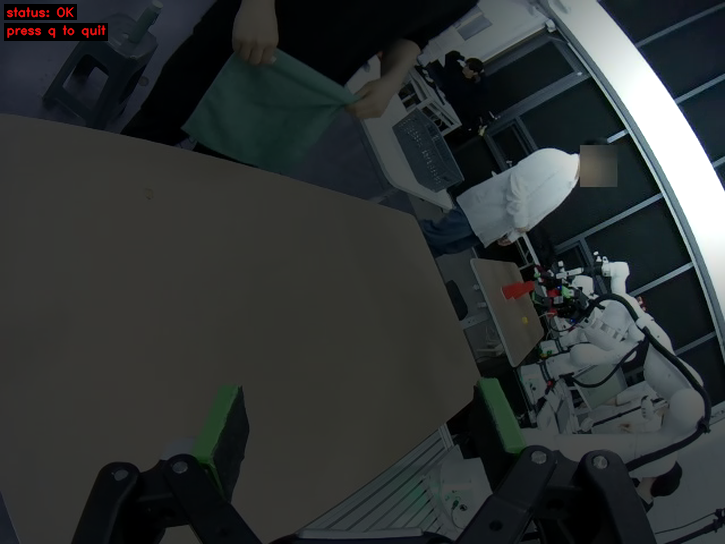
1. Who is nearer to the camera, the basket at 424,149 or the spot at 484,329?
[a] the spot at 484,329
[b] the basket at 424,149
b
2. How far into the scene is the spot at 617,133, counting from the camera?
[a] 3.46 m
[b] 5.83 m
a
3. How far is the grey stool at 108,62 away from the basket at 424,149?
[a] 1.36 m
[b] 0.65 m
a
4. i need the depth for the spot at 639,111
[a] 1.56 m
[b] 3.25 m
b
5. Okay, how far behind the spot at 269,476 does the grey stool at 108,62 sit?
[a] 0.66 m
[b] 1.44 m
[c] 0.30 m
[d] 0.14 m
a
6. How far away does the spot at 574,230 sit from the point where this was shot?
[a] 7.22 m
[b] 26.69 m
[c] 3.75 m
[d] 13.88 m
c
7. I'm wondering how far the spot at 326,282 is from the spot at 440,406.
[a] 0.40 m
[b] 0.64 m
a
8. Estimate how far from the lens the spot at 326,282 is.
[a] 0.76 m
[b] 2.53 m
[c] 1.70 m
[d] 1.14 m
a
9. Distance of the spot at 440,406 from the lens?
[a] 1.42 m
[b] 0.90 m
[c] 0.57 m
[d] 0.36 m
b
